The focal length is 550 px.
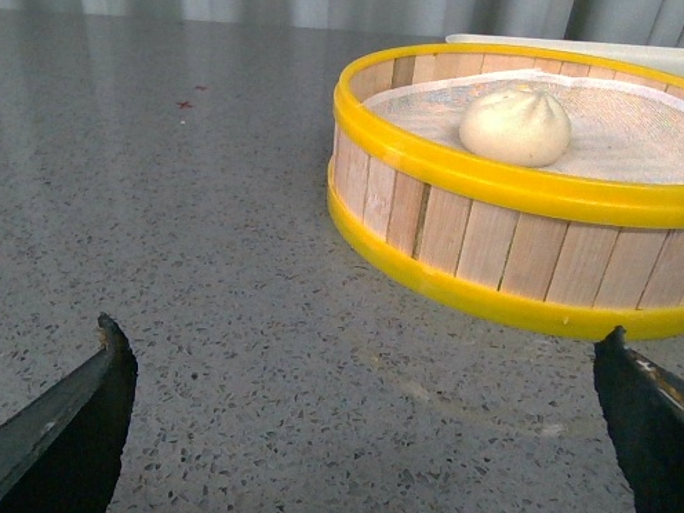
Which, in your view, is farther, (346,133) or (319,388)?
(346,133)

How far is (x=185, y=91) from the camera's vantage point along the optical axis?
461 millimetres

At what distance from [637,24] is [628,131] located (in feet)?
1.51

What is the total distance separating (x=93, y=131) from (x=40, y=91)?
0.370 ft

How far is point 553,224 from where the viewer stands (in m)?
0.20

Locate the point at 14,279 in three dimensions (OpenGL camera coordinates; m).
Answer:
(-0.143, -0.010, -0.232)

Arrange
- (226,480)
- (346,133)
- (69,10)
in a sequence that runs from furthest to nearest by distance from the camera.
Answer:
(69,10), (346,133), (226,480)

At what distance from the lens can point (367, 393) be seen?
0.643 ft

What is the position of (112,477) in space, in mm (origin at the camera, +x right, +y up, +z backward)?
(-38, -36, -89)

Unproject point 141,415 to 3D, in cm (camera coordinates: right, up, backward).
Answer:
(-6.6, -5.3, -17.9)

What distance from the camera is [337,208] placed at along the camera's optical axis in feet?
0.92

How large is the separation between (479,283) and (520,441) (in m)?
0.07

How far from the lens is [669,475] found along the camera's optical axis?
85 millimetres

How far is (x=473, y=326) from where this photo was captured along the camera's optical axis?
232mm

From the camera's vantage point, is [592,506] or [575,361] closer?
[592,506]

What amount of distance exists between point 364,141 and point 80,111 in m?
0.28

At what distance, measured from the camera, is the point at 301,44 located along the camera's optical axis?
2.138 feet

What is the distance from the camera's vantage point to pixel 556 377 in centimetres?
21.1

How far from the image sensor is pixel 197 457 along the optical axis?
0.17 m

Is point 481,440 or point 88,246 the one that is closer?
point 481,440

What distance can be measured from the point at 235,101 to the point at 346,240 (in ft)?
0.75

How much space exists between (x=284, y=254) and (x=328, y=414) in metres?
0.10

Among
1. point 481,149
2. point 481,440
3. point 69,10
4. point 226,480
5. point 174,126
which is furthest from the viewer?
point 69,10
